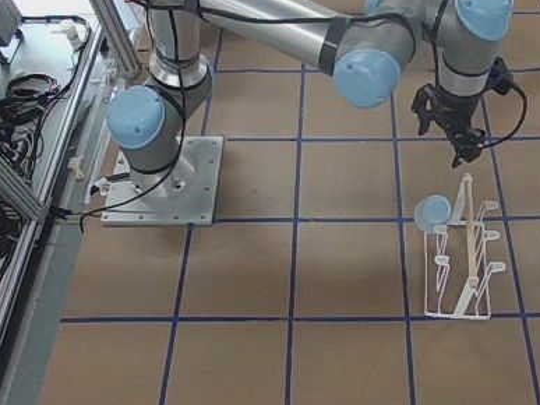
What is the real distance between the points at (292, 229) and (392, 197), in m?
0.247
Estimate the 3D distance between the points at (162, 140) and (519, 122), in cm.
87.1
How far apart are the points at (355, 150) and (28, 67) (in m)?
1.904
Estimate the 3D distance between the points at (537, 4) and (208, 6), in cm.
123.8
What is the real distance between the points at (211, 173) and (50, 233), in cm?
118.4
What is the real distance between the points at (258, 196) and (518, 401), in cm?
71.4
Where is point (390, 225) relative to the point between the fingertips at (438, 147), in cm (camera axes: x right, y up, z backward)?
-7.1, -13.6, -22.1
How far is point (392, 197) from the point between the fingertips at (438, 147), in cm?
27.3
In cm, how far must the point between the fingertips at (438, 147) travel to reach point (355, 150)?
36.6
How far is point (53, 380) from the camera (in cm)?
100.2
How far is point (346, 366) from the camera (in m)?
1.010
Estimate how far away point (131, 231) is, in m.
1.164
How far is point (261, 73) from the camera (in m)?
1.408
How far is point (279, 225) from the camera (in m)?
1.173
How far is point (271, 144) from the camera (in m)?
1.293
